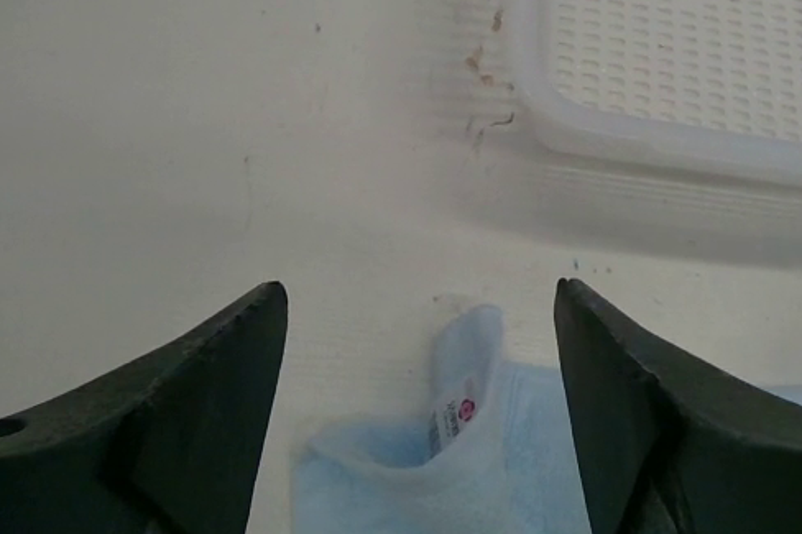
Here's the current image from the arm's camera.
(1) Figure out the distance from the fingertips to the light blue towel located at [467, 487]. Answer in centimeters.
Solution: Around 12.9 cm.
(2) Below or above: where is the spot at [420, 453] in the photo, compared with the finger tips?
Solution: Below.
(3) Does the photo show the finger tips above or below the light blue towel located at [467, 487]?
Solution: Above.
